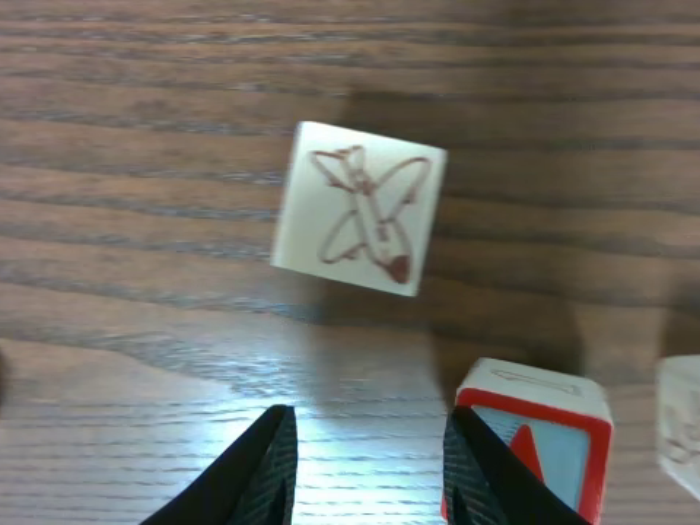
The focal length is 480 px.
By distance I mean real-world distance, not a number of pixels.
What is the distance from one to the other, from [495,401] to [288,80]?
0.303 ft

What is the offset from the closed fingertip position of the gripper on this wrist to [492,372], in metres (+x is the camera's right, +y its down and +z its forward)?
(0.031, -0.007, 0.017)

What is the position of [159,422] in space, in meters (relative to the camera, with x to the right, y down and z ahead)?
(-0.052, 0.044, 0.131)

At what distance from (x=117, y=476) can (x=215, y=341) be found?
4.8 centimetres

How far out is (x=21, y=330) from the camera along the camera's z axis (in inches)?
5.21

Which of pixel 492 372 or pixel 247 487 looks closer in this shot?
pixel 247 487

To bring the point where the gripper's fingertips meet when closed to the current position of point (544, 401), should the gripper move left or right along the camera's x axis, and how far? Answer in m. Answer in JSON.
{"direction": "right", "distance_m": 0.038}

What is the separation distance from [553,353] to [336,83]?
9.0cm

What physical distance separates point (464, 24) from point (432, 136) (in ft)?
0.096

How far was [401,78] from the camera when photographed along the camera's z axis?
0.121m

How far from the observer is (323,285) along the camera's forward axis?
4.93 inches

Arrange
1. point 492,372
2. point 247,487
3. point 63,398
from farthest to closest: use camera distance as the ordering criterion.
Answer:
point 63,398
point 492,372
point 247,487

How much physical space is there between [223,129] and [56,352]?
7.7cm

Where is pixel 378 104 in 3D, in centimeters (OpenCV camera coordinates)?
(0.7, -4.1, 12.1)

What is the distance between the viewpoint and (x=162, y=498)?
132 mm

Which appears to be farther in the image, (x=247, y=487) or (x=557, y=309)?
(x=557, y=309)

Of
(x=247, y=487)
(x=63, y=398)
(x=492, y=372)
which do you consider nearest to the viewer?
(x=247, y=487)

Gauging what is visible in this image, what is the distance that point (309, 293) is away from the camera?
12.6cm

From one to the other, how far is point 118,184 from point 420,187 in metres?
0.083

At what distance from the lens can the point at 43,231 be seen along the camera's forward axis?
0.130 metres

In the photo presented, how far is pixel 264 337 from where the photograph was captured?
12.7 centimetres

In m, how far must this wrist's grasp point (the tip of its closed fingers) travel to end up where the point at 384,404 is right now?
0.032

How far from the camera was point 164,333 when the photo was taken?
129mm

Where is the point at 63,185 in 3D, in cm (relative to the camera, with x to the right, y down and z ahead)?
(-7.7, -2.1, 12.9)

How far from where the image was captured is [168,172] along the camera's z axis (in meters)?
0.127

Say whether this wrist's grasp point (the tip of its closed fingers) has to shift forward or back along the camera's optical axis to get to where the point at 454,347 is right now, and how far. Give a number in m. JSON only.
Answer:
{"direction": "forward", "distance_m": 0.028}

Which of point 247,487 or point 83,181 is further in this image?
point 83,181
